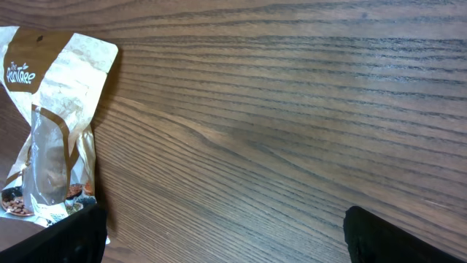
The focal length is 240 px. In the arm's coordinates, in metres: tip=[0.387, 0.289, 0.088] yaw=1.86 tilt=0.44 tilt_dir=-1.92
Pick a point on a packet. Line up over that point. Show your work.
Packet: at (57, 62)
Where the gripper would land: (275, 156)
Error right in the image ≈ -0.186 m
Error up in the image ≈ 0.072 m
Image right, in the arm's axes = (cos(yaw), sin(yaw)) = (cos(1.86), sin(1.86)) = (-0.285, 0.958)
Image up, in the arm's axes = (-sin(yaw), cos(yaw)) = (-0.958, -0.285)
Move = error right × image right + error up × image up = -0.186 × (-0.285, 0.958) + 0.072 × (-0.958, -0.285) = (-0.016, -0.199) m
Target = tip + move = (0.387, 0.289) + (-0.016, -0.199) = (0.371, 0.090) m
Distance to move = √((-0.016)² + (-0.199)²) = 0.200 m
Lined up to begin with (within 0.02 m)? 0.200 ≥ 0.02, so no
